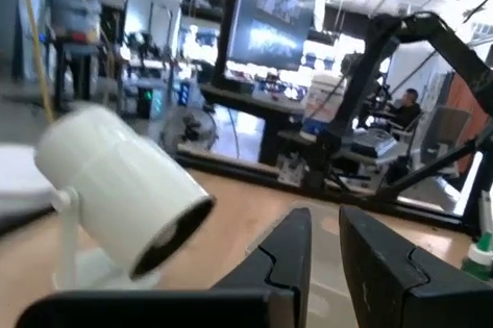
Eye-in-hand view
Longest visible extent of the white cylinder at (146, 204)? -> The span of the white cylinder at (146, 204) along its longest direction is 16.2cm.
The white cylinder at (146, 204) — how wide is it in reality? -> Side to side, the width of the white cylinder at (146, 204) is about 8.9cm.
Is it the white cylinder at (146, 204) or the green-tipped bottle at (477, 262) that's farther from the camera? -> Of the white cylinder at (146, 204) and the green-tipped bottle at (477, 262), the more remote from the camera is the green-tipped bottle.
